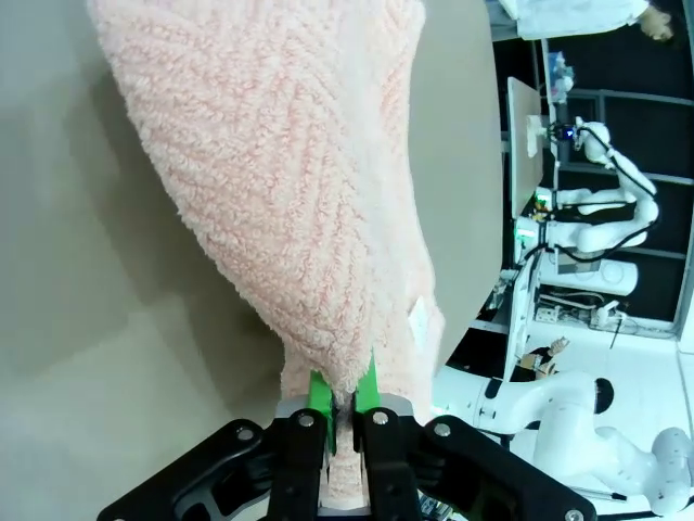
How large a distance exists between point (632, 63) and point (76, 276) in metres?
4.442

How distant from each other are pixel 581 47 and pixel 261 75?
4.369 metres

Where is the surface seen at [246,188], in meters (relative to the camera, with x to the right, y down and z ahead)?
(-0.028, -0.022, 0.108)

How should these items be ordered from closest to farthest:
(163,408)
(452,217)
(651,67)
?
(163,408) → (452,217) → (651,67)

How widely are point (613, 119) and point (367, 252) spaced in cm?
426.4

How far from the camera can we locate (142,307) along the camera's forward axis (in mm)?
165

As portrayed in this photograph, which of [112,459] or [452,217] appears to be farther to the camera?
[452,217]

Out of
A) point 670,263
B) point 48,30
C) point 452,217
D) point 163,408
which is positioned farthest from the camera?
point 670,263

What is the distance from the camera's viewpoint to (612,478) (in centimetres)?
58.1

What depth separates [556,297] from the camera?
4001mm

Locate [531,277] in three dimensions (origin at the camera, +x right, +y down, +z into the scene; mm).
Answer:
(1027, 58, 2012)

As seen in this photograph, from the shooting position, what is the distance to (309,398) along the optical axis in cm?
12.1

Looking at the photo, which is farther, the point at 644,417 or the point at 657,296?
the point at 657,296

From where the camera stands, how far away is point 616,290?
335.5 cm

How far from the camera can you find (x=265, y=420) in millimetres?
246

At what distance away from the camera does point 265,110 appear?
0.104 meters

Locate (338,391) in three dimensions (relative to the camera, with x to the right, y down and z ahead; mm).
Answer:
(-3, 43, 131)

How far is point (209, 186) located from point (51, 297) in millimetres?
90

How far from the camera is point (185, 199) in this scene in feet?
0.355

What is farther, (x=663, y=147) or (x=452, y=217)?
(x=663, y=147)

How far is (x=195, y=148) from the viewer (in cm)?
10.1

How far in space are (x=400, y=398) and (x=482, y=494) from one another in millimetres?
43

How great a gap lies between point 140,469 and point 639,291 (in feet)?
15.889
